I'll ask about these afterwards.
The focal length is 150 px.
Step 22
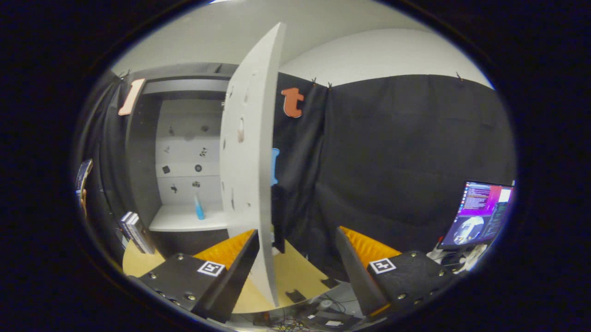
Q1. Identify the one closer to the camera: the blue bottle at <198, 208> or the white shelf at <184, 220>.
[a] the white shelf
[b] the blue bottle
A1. a

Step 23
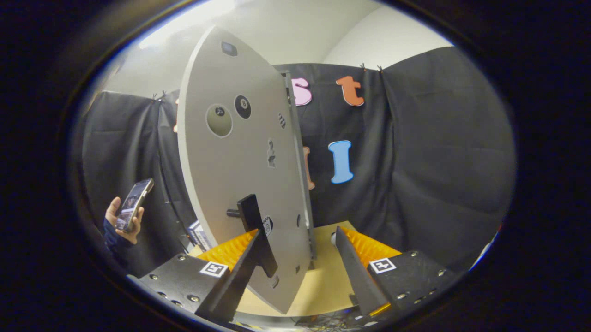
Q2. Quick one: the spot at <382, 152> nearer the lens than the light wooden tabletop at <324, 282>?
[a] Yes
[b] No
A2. b

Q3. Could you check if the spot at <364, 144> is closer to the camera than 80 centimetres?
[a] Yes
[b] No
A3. b

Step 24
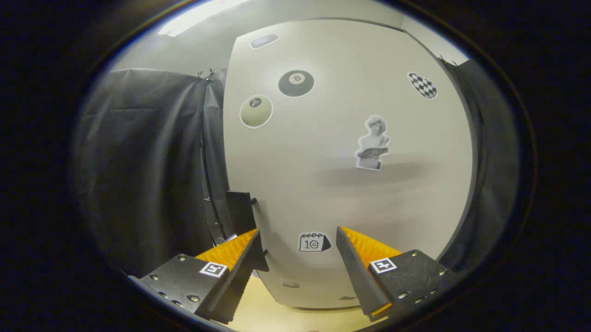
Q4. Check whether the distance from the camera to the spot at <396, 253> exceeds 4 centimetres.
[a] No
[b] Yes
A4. b

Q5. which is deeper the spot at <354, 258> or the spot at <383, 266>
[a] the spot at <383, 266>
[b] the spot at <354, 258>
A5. b

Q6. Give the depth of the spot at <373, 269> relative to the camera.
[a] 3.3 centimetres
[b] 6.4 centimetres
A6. b

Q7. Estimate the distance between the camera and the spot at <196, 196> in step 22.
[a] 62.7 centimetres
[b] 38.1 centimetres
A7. a

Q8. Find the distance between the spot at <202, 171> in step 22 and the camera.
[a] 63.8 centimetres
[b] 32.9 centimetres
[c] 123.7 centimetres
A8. a

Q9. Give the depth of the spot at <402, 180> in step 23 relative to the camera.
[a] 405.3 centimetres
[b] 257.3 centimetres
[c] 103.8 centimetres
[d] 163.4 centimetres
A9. c

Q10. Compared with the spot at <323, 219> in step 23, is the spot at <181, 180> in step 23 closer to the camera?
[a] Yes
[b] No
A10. a

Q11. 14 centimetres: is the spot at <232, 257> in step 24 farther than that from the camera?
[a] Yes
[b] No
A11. b

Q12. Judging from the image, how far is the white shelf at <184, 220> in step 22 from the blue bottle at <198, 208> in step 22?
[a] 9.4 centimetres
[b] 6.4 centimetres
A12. a

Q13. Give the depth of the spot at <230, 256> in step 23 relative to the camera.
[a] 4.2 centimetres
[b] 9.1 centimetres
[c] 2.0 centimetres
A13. b

